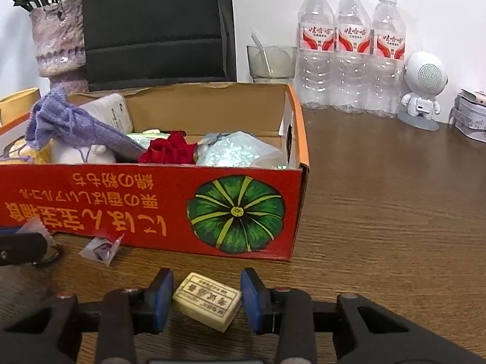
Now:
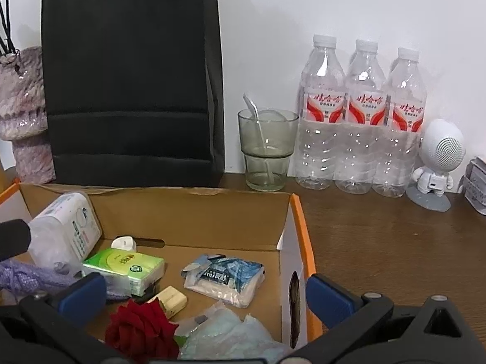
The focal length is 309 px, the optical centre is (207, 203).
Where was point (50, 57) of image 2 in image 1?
[89, 5]
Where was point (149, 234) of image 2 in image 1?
[173, 127]
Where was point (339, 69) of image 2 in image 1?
[329, 9]
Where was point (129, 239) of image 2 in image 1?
[156, 130]
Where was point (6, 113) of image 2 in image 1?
[48, 52]
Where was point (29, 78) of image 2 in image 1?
[69, 23]
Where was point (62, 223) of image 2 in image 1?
[104, 106]
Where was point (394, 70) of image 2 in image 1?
[377, 11]
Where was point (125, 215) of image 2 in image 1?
[152, 111]
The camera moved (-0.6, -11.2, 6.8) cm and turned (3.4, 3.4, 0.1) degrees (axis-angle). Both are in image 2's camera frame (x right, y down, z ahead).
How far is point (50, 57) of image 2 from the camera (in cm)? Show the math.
In image 1: (89, 5)
Lens distortion: too large to triangulate
Estimated depth ≈ 36.3 cm
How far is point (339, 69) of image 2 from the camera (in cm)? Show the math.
In image 1: (329, 9)
Lens distortion: too large to triangulate
Estimated depth ≈ 36.0 cm
